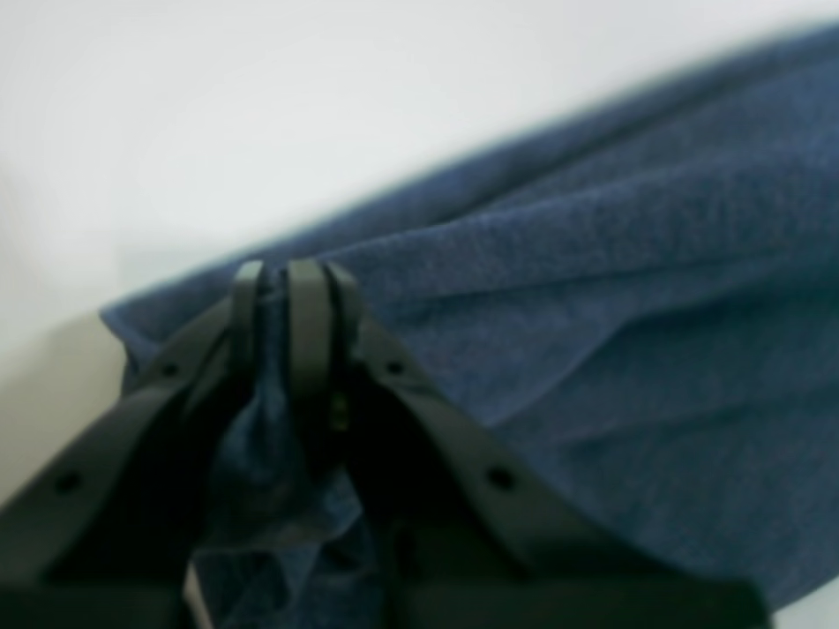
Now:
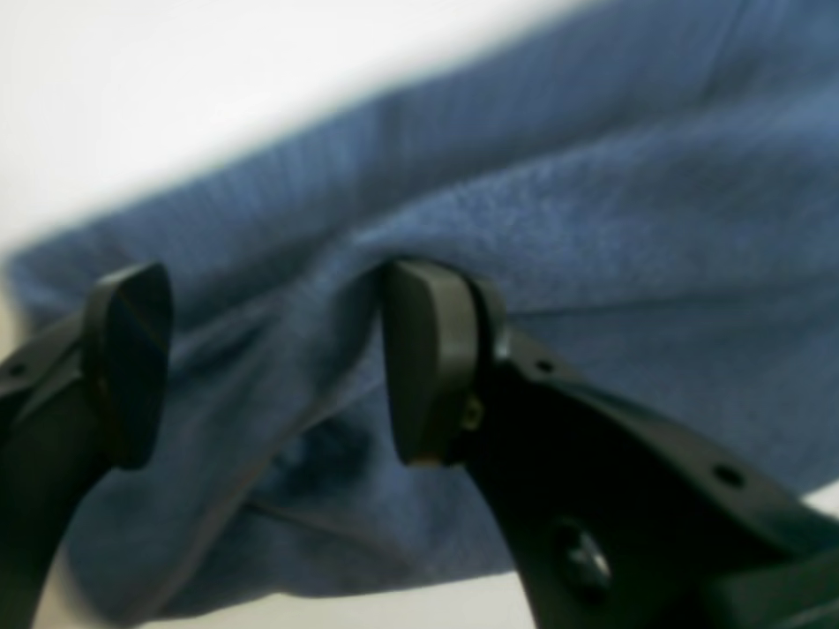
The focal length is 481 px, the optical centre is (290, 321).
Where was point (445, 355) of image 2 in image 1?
moved
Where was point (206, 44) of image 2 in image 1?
[248, 122]
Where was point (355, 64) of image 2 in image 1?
[404, 142]
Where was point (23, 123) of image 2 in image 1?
[61, 202]
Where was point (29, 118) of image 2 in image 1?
[67, 197]
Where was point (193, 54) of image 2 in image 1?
[235, 132]
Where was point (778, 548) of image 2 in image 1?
on the gripper
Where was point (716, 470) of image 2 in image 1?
on the gripper
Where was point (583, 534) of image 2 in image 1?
on the gripper
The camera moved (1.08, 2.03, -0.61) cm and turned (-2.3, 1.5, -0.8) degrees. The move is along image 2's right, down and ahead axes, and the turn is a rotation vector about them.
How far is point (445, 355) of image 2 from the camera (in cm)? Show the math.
Same point in image 1: it moved, so can't triangulate
Depth by eye ≈ 7.9 cm
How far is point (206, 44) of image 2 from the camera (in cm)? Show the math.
Same point in image 1: (248, 122)
Lens distortion: small
Corrected for the turn = (248, 122) rotated by (2.3, -1.5, 0.8) degrees = (237, 98)
Parallax in y = 98 - 44 = 54 px
Pixels from centre = 98 - 321 = -223 px
Depth = (focal length * move down - pixels from centre * move ahead) / parallax = (481 * 2.03 - (-223) * (-0.61)) / 54 = (976.43 - 136.03) / 54 = 840.4 / 54 = 15.6 cm
